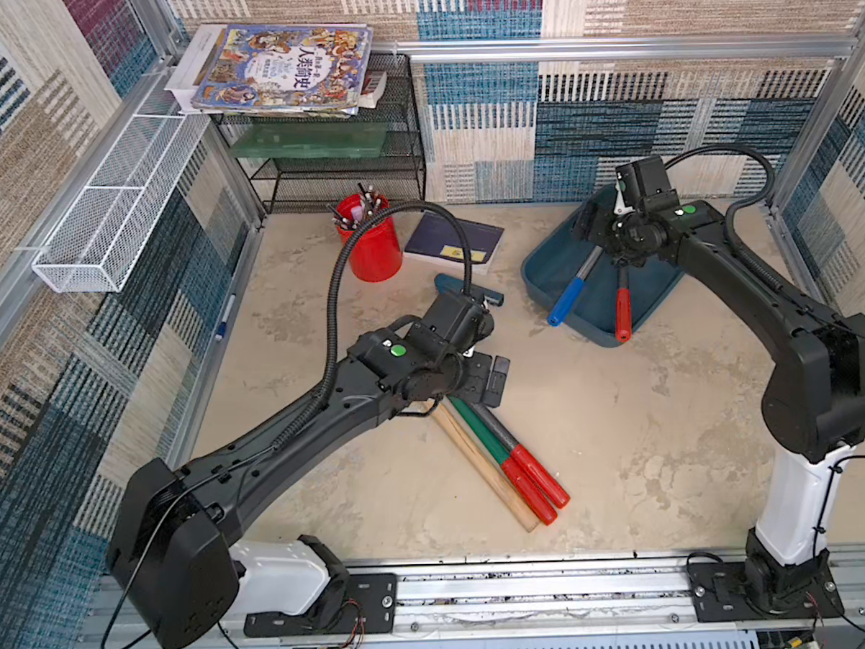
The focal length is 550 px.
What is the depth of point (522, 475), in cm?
83.9
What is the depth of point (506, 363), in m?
0.733
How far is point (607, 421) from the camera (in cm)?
91.7
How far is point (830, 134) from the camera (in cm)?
108.0
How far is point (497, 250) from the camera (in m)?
1.146
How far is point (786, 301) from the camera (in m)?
0.547
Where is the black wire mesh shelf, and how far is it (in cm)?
(401, 162), 117.0 cm
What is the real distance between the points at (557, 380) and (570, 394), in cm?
3.6
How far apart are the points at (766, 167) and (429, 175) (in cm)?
69.2
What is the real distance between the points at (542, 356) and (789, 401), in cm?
52.3
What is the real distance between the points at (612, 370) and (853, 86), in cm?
69.2
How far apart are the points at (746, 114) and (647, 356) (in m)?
0.537
